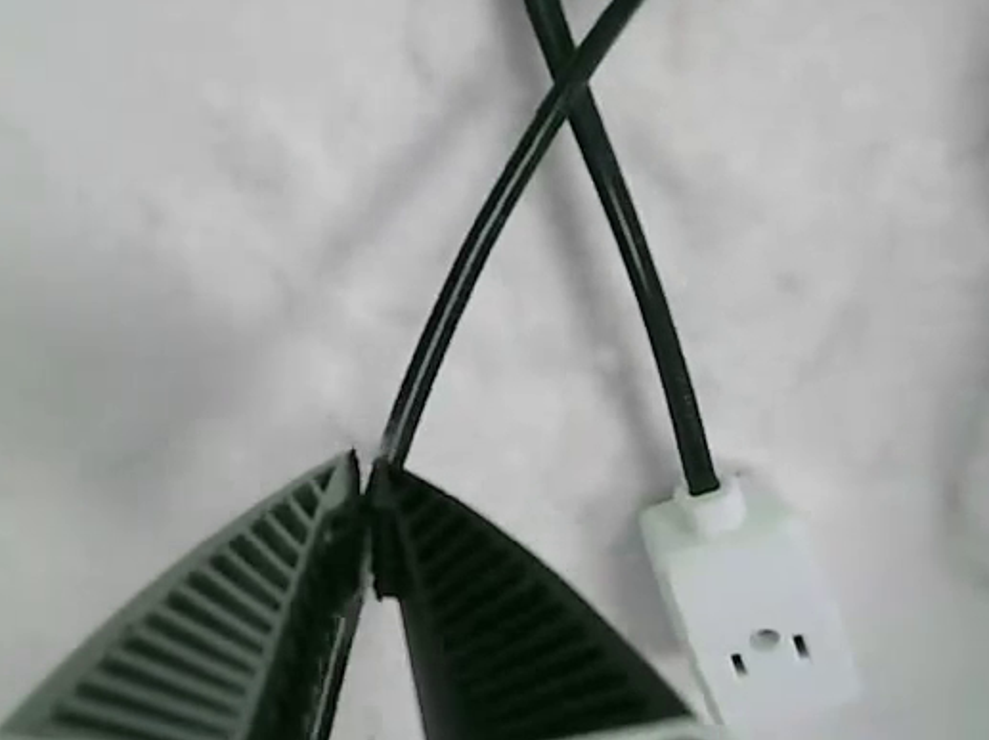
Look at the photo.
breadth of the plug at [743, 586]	27 mm
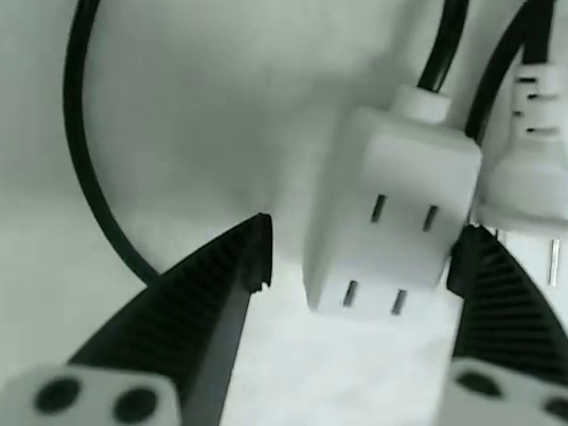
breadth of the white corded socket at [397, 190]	38 mm
